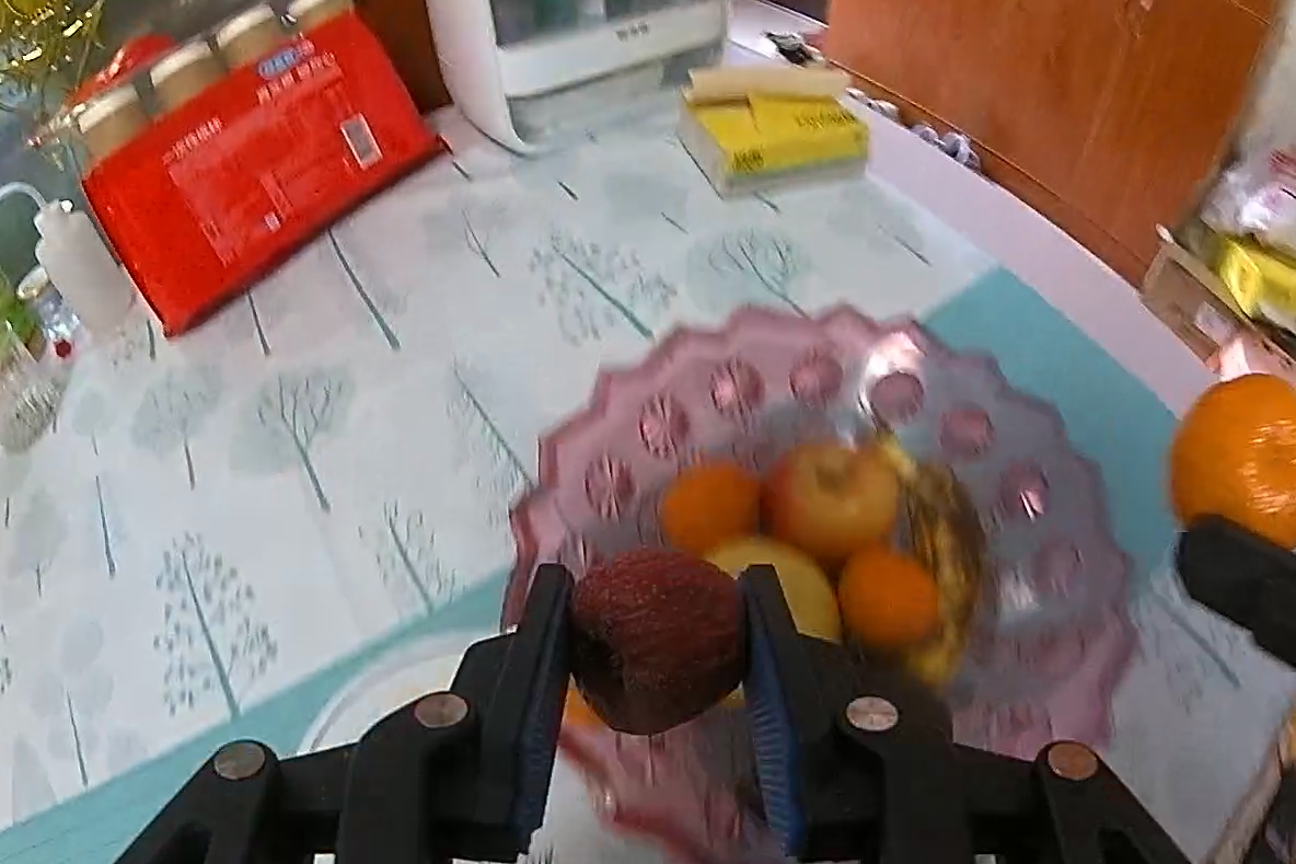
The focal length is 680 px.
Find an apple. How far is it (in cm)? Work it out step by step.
Position in the image: (833, 496)
Edge pixels: (778, 463), (890, 532)
Size in pixels = sqrt((890 - 778)^2 + (532 - 463)^2) = 132 px
Physical size: about 5.9 cm
Depth = focal length * physical size / size in pixels = 680 * 5.9 / 132 = 30.4 cm
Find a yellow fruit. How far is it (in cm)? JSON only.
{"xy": [809, 595], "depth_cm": 25.1}
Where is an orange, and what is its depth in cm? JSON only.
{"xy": [888, 595], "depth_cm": 25.1}
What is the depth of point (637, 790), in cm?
21.0
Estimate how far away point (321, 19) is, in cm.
43.8
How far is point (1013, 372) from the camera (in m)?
0.397
